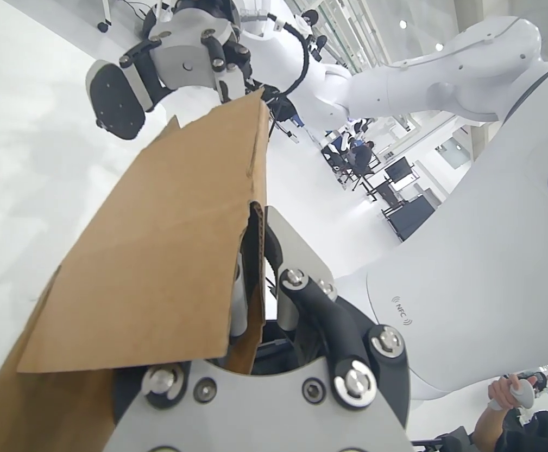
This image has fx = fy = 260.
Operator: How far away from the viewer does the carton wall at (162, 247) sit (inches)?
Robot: approximately 3.0 in
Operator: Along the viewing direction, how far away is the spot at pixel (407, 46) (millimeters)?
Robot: approximately 5174 mm
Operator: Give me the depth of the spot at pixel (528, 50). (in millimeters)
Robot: approximately 287 mm
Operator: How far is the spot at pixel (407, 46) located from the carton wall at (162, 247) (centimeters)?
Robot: approximately 694.1 cm
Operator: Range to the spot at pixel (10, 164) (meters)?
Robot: approximately 0.236 m
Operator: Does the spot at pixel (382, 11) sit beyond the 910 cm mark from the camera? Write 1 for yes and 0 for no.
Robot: 0
